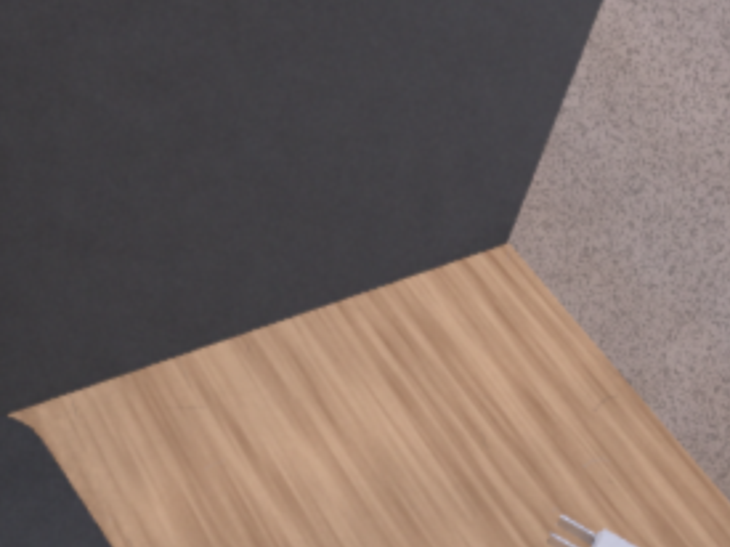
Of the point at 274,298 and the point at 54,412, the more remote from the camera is the point at 54,412.
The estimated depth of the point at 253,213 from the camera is 17 inches.
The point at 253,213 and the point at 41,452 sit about 7 inches from each other.
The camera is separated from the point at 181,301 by 17 inches.
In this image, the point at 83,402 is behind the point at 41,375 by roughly 6 inches.
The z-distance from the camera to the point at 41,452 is 21 inches.
